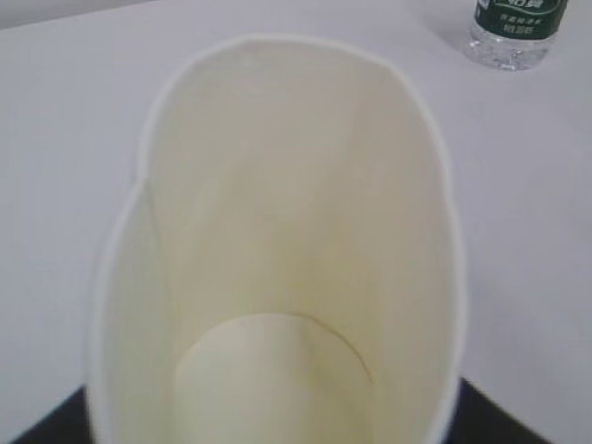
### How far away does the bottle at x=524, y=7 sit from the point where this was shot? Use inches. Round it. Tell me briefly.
From the viewpoint of this photo, the bottle at x=524, y=7 is 16 inches away.

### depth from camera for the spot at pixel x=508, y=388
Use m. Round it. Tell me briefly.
From where the picture was taken, the spot at pixel x=508, y=388 is about 0.26 meters away.

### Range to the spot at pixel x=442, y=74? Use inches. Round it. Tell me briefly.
In this image, the depth of the spot at pixel x=442, y=74 is roughly 17 inches.

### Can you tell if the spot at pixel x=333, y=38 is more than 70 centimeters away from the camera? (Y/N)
N

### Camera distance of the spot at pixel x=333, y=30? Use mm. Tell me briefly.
The estimated depth of the spot at pixel x=333, y=30 from the camera is 476 millimeters.

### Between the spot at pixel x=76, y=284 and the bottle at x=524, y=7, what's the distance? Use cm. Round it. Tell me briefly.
Between the spot at pixel x=76, y=284 and the bottle at x=524, y=7, the distance is 34 centimeters.

